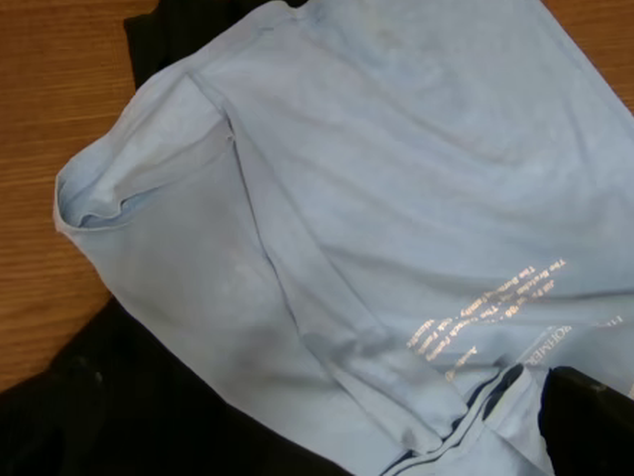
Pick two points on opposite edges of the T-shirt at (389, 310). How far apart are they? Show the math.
Physical span ≈ 33.8 cm
Edges: (264, 422), (621, 104)
Span in pixels = √((621 − 264)² + (422 − 104)²) = 478 px
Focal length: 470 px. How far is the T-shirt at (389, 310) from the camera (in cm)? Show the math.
Depth = focal length × physical span ÷ span in pixels = 470 × 33.8 ÷ 478 = 33.2 cm
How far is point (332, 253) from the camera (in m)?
0.327
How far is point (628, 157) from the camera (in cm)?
34.1
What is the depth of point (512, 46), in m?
0.343
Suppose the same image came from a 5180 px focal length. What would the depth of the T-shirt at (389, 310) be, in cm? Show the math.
Depth = focal length × physical span ÷ span in pixels = 5180 × 33.8 ÷ 478 = 366.3 cm
